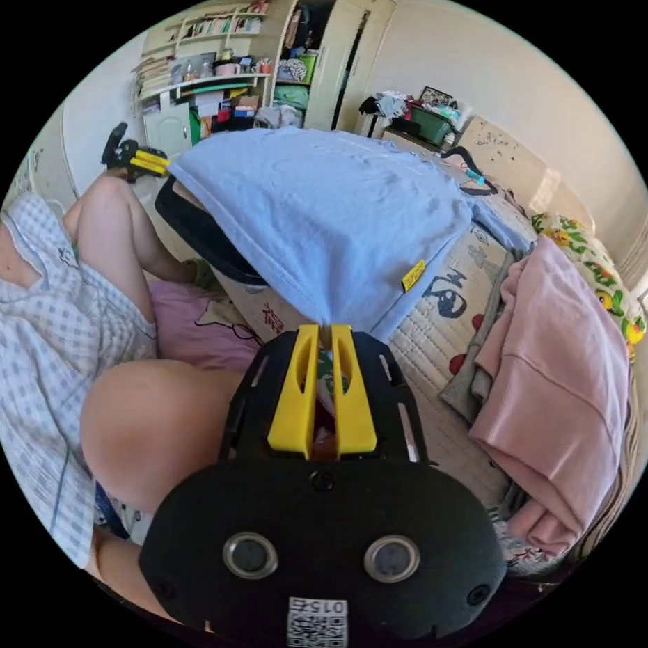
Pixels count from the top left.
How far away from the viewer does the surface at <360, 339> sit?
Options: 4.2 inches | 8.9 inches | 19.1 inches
4.2 inches
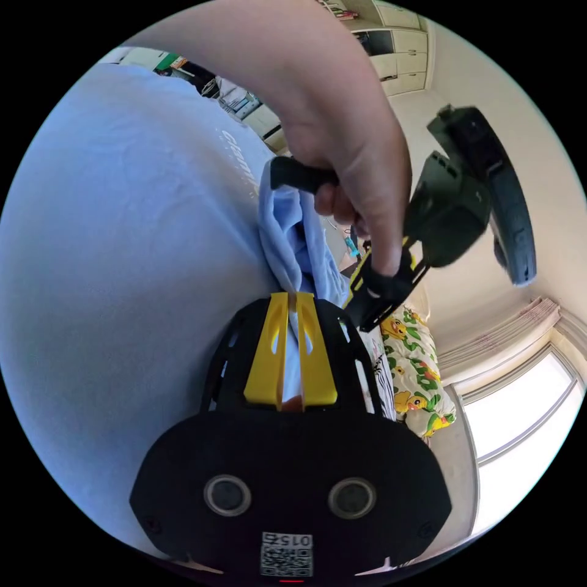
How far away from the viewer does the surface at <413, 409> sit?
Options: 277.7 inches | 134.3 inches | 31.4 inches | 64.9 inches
31.4 inches
